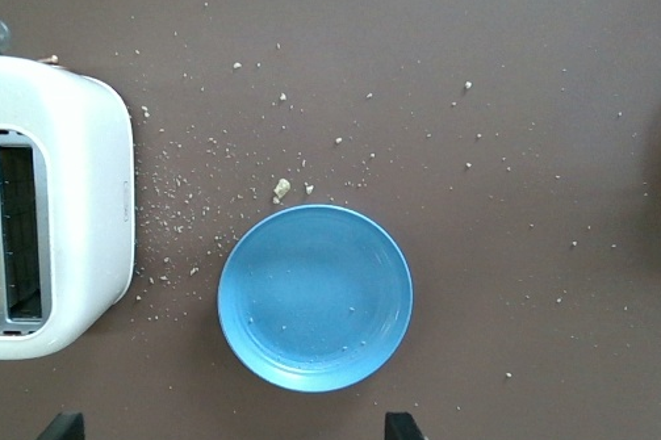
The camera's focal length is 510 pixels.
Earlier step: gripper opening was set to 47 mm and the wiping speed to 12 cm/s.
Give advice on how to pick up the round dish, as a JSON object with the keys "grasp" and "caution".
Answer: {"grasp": "pinch the rim from one side", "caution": "keep it level so the crumbs on it don't spill"}
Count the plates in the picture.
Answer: There is one plate.
depth check: the toaster at (x=82, y=213) vs the blue plate at (x=316, y=294), which is farther
Answer: The blue plate.
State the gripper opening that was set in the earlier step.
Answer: The gripper opening was set to 47 mm.
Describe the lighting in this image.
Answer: The lighting is fairly soft and even, with only faint shadows and a slight sheen on the surfaces.
The blue plate at (x=316, y=294) — how wide is it in reality? Give it in inches.
Answer: 7.8 in.
